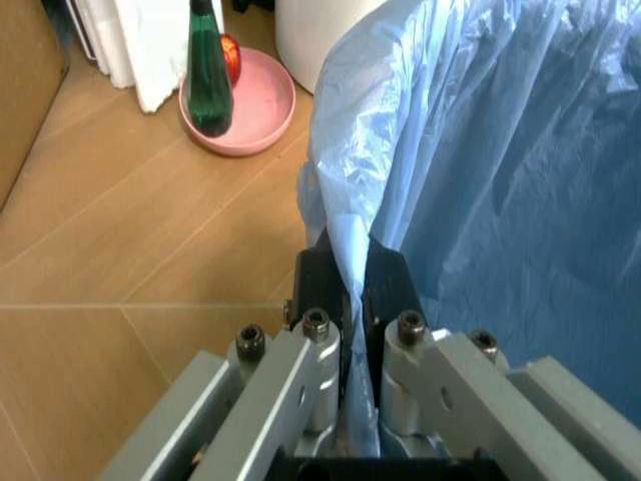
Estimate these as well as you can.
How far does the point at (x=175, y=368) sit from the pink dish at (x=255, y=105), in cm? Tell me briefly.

Best guess: 38.4 centimeters.

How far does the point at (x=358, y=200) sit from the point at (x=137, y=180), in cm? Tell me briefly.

Best guess: 53.9 centimeters.

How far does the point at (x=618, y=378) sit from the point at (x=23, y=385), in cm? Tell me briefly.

Best guess: 58.4 centimeters.

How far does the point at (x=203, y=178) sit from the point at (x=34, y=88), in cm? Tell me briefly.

Best guess: 28.9 centimeters.

